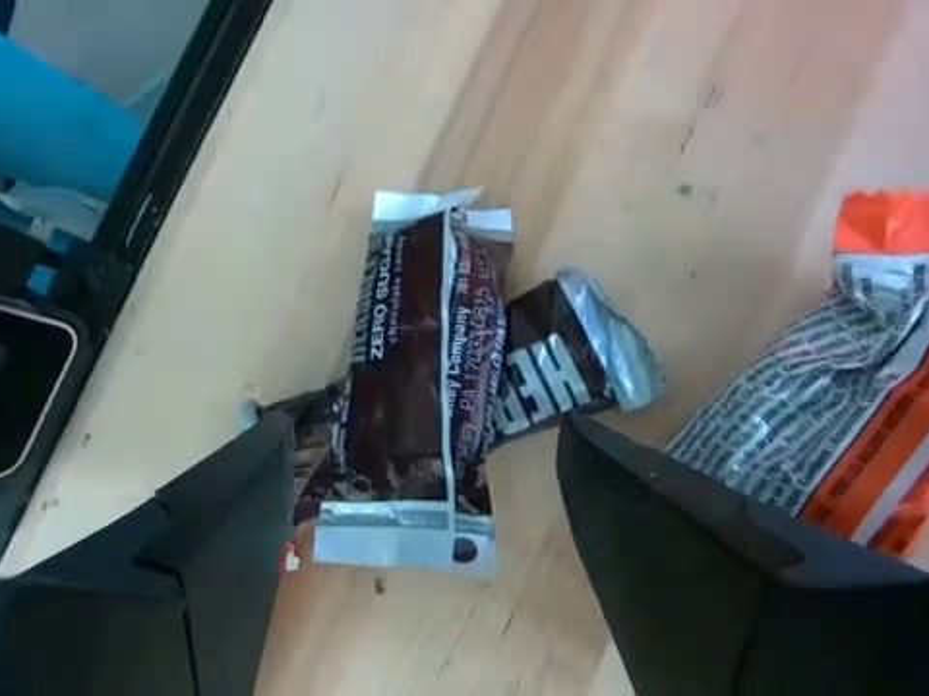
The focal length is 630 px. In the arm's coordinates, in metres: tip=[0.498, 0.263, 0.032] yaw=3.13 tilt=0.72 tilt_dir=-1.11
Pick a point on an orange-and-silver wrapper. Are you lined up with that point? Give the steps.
Orange-and-silver wrapper: at (875, 387)
Going straight down, the gripper lands at: (444, 450)
Offset right in the picture: about 0.067 m
Offset up in the picture: about 0.007 m
Picture right, in the arm's axes = (cos(yaw), sin(yaw)) = (cos(3.13), sin(3.13)) = (-1.000, 0.012)
Picture up, in the arm's axes = (-sin(yaw), cos(yaw)) = (-0.012, -1.000)
Move = offset right * picture right + offset up * picture up = 0.067 * (-1.000, 0.012) + 0.007 * (-0.012, -1.000) = (-0.067, -0.006) m
New position = tip + move = (0.498, 0.263) + (-0.067, -0.006) = (0.431, 0.257) m
Length of the move = sqrt((-0.067)^2 + (-0.006)^2) = 0.067 m
Lined up (within 0.02 m)? 0.067 >= 0.02, so no
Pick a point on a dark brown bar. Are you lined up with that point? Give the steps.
Dark brown bar: at (415, 379)
Going straight down, the gripper lands at: (444, 450)
Offset right in the picture: about -0.005 m
Offset up in the picture: about 0.012 m
Picture right, in the arm's axes = (cos(yaw), sin(yaw)) = (cos(3.13), sin(3.13)) = (-1.000, 0.012)
Picture up, in the arm's axes = (-sin(yaw), cos(yaw)) = (-0.012, -1.000)
Move = offset right * picture right + offset up * picture up = -0.005 * (-1.000, 0.012) + 0.012 * (-0.012, -1.000) = (0.005, -0.012) m
New position = tip + move = (0.498, 0.263) + (0.005, -0.012) = (0.503, 0.251) m
Length of the move = sqrt(0.005^2 + (-0.012)^2) = 0.013 m
Lined up (within 0.02 m)? 0.013 < 0.02, so yes
